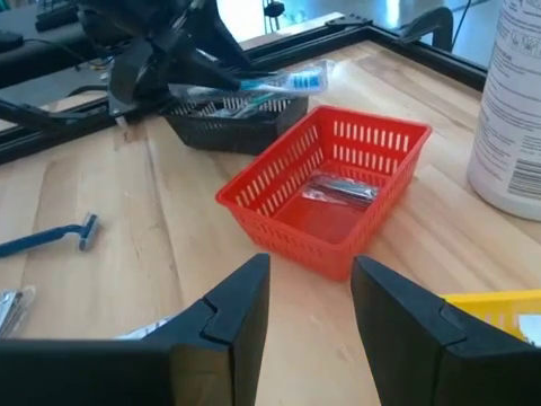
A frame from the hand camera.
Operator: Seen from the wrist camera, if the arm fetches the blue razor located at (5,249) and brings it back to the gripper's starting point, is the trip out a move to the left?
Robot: yes
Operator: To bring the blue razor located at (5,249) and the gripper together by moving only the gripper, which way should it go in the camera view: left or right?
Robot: left
